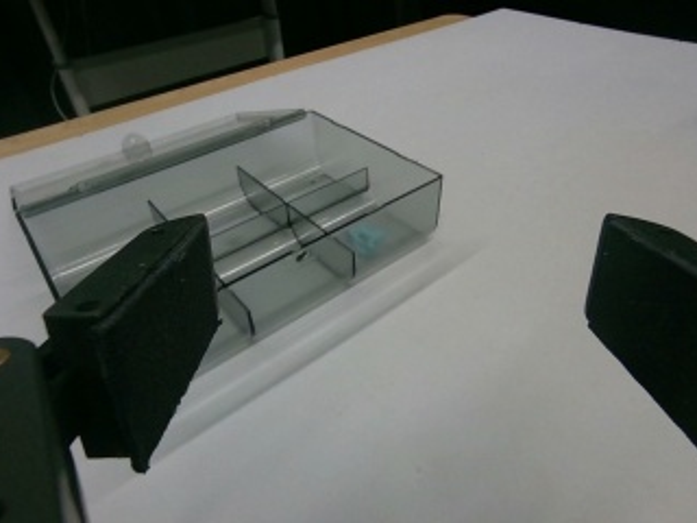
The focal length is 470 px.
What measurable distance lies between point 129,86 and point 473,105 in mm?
1635

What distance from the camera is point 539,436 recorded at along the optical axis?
0.597 feet

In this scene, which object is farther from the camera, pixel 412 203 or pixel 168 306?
pixel 412 203

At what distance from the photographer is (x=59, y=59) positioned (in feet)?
4.877

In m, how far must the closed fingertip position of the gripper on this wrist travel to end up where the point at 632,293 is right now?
0.050

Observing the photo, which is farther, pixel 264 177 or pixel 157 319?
pixel 264 177

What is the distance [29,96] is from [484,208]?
1910mm

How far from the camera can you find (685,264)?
0.243 feet

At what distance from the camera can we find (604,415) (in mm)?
187

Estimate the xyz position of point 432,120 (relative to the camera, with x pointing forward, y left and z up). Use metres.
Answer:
(0.413, -0.074, 0.123)

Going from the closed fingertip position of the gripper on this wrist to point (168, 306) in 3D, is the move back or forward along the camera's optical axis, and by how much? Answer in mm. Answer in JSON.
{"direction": "back", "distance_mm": 25}

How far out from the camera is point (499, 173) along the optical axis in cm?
33.7

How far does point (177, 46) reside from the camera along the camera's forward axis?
5.853 feet

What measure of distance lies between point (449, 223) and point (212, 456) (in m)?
0.188

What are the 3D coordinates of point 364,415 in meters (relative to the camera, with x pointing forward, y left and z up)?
(0.196, -0.007, -0.064)

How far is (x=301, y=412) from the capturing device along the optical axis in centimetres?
19.9

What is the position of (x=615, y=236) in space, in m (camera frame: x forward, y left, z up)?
(0.089, -0.052, 0.005)

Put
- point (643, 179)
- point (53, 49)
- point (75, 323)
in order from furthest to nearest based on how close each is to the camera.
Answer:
point (53, 49), point (643, 179), point (75, 323)

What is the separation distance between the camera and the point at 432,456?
179mm

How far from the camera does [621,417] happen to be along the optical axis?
0.607 ft

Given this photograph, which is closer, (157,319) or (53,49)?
(157,319)

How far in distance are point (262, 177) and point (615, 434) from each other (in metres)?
0.254

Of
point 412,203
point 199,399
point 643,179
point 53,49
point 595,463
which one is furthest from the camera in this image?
point 53,49

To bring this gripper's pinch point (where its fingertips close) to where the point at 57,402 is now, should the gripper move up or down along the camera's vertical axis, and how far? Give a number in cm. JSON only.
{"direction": "down", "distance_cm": 2.3}

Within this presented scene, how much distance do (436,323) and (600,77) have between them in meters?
0.390

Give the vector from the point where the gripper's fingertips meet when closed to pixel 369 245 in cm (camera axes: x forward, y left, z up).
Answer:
(13.3, -0.1, 0.4)

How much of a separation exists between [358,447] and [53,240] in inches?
7.95
